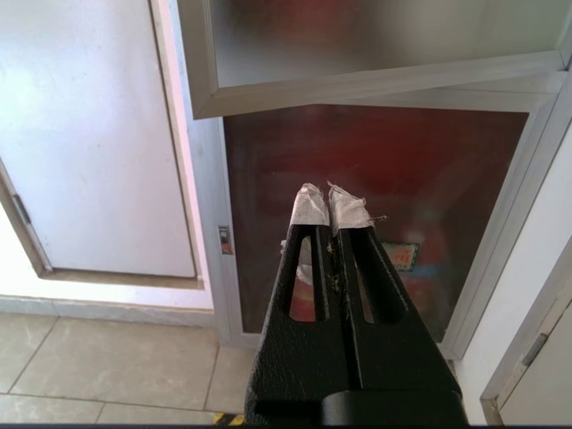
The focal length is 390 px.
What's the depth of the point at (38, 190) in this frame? 1152 millimetres
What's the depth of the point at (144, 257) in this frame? 1279 millimetres
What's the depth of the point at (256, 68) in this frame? 458 millimetres
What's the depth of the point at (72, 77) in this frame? 942 millimetres
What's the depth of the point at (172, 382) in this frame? 1224 millimetres
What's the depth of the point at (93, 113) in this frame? 994 millimetres
